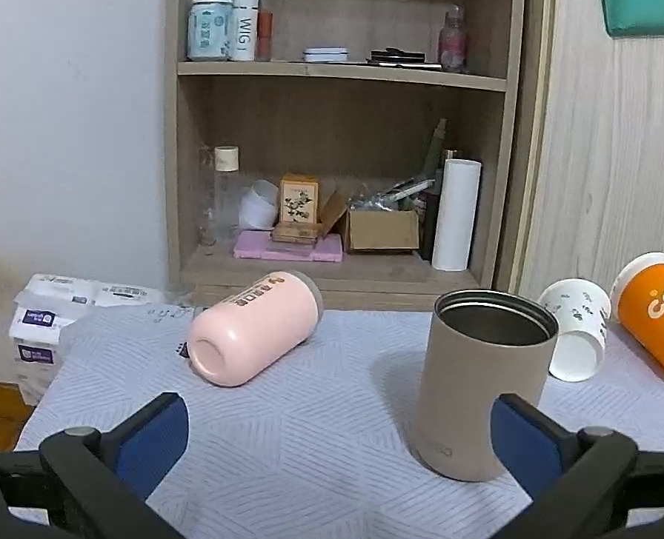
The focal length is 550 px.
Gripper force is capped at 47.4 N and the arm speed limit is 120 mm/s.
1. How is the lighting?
Bright and fairly even
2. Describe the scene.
A table covered with a pale patterned cloth holds a pink bottle on its side, an upright beige tumbler and some cups at the right. Behind it is a wooden shelf unit with bottles, small boxes and a white roll. Two dark gripper fingers with blue pads reach in from the bottom corners.
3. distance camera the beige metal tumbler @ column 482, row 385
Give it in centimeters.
Roughly 29.3 centimetres from the viewpoint.
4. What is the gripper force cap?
The gripper force is capped at 47.4 N.
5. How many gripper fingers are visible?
Two gripper fingers are visible.
